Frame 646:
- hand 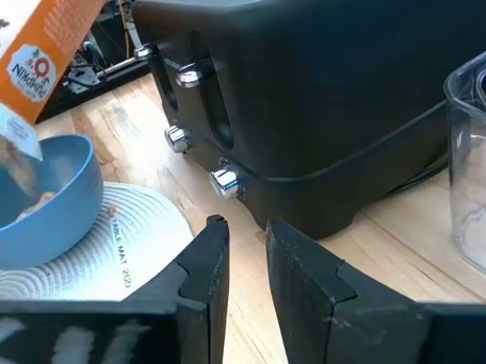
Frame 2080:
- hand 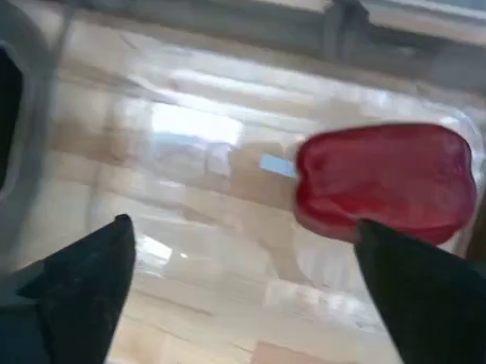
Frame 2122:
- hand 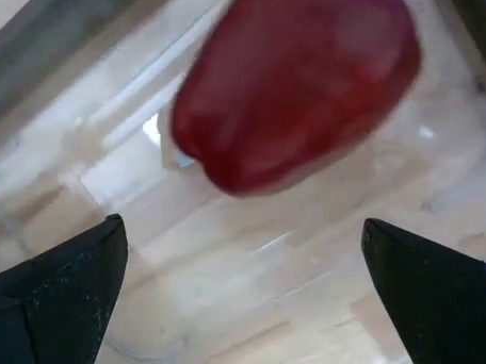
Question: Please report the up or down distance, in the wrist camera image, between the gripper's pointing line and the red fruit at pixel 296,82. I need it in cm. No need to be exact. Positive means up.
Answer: 4

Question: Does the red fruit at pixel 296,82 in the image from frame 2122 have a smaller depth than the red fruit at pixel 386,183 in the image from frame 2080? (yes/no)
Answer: yes

